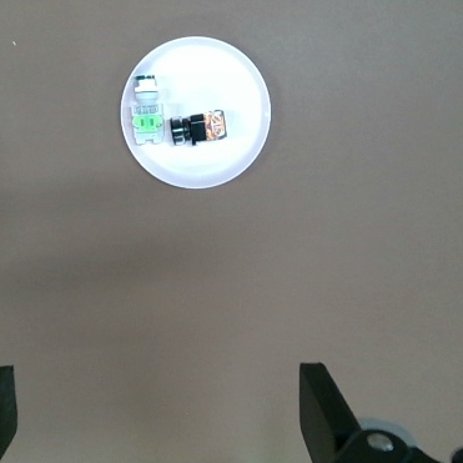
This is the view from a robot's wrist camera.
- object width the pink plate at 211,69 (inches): 7
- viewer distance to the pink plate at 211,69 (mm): 595
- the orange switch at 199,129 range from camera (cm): 59
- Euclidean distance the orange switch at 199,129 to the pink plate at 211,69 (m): 0.08
